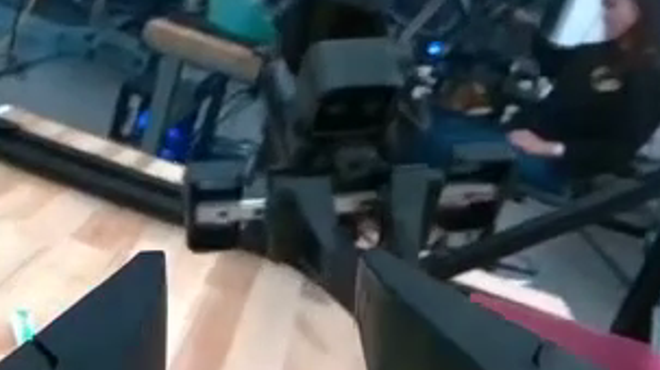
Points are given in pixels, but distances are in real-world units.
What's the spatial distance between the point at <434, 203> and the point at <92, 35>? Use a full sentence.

The actual distance between the point at <434, 203> and the point at <92, 35> is close to 488 cm.

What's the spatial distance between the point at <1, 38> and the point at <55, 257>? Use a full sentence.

The actual distance between the point at <1, 38> and the point at <55, 257> is close to 439 cm.

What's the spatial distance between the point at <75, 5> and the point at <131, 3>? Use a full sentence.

The actual distance between the point at <75, 5> and the point at <131, 3> is close to 43 cm.

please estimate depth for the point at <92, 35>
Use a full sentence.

The point at <92, 35> appears at a camera distance of 482 cm.

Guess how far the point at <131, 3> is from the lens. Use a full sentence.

From the viewpoint of this photo, the point at <131, 3> is 472 cm away.

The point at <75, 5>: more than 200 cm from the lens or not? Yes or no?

yes

